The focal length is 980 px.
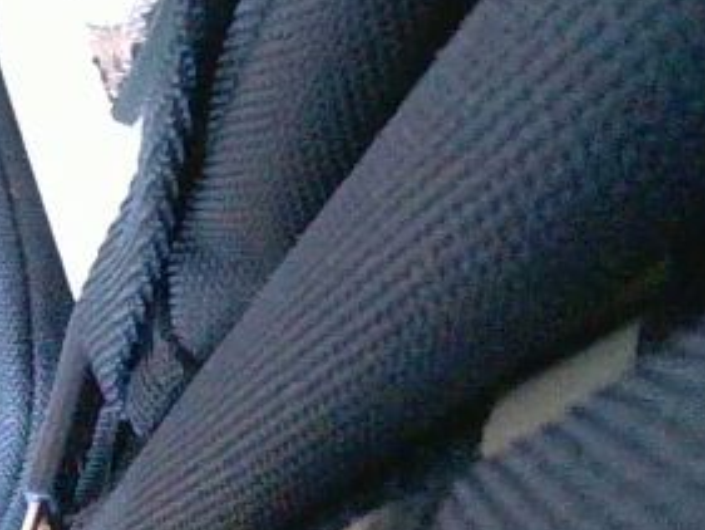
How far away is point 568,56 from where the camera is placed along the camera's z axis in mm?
65

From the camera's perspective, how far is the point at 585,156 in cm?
6.5

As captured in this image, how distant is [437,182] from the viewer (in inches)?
2.88

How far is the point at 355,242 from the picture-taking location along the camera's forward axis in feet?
0.263

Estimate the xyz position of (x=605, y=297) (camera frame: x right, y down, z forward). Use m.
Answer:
(0.018, 0.002, 0.072)

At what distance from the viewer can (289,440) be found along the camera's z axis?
0.087 m

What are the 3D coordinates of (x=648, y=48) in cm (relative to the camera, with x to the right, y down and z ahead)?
(1.8, -1.3, 6.1)

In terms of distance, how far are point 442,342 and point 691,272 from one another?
19 mm

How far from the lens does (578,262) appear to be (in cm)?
7.0

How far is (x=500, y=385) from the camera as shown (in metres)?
0.079

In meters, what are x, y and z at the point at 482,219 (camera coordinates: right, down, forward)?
(0.009, -0.003, 0.071)

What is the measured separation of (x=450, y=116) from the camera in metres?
0.072

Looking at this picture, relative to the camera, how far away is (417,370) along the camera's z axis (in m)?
0.078
